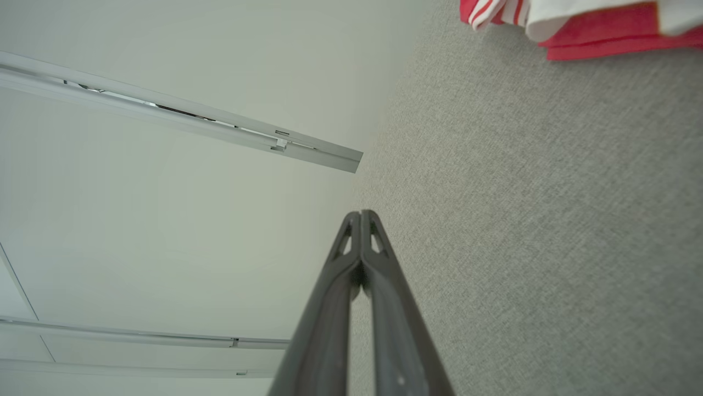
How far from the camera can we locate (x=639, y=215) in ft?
0.331

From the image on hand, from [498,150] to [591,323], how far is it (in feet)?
0.334

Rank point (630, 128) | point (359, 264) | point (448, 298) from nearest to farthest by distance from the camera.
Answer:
point (359, 264), point (630, 128), point (448, 298)

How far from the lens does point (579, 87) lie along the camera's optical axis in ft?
0.429

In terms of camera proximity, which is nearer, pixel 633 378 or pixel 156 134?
pixel 633 378

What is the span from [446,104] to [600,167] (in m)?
0.137

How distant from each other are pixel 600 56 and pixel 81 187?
878 mm

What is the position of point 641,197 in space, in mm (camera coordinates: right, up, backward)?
(115, 0, -101)

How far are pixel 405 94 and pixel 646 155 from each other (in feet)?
0.829

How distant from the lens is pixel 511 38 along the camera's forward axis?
17.8 centimetres

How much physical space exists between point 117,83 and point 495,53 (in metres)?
0.650

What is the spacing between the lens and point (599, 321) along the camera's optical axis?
10.6 cm

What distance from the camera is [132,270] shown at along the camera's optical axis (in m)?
0.737

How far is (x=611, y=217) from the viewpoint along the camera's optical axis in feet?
0.358

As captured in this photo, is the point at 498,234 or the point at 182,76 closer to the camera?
the point at 498,234

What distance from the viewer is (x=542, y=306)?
5.01 inches

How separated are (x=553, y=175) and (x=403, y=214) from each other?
136mm

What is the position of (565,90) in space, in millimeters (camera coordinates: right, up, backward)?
(112, 55, -137)

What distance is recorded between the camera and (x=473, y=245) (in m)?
0.172

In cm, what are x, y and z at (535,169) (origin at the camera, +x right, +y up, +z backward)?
(10.0, 1.5, -14.4)

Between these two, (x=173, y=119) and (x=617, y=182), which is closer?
(x=617, y=182)

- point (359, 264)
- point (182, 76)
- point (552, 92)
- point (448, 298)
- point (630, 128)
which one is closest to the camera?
point (359, 264)

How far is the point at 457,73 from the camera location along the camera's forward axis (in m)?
0.228
